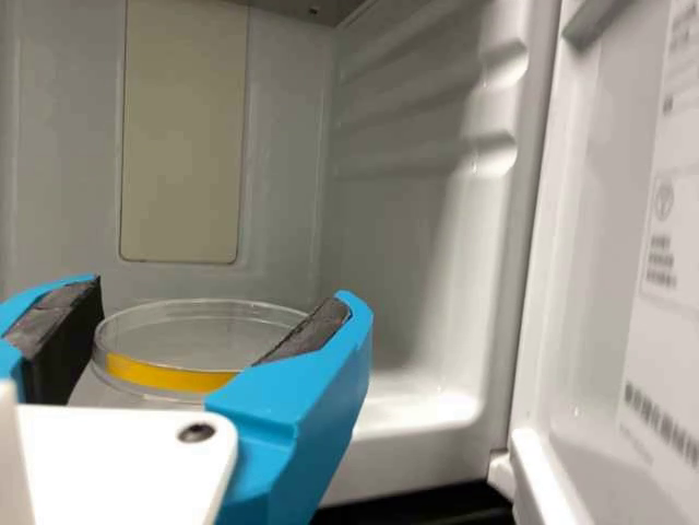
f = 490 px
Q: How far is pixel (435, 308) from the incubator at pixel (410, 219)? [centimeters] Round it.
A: 7
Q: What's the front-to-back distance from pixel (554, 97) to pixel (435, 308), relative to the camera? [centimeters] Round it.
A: 9
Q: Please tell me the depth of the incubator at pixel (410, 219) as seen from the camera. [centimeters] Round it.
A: 33
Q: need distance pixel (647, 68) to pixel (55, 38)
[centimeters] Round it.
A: 42
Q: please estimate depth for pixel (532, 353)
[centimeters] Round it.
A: 21
